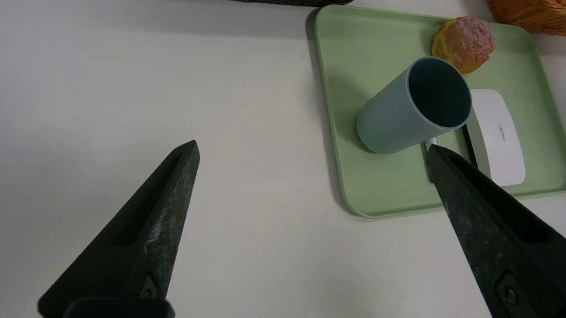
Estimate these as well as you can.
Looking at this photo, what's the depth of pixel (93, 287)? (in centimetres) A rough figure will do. 6 cm.
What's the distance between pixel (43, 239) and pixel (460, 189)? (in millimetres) Estimated: 304 mm.
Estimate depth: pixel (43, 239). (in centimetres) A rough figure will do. 25 cm from the camera.
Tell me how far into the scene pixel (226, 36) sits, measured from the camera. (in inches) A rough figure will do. About 14 in.
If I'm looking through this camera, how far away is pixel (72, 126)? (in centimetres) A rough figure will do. Roughly 28 cm from the viewpoint.
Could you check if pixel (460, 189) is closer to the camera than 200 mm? Yes
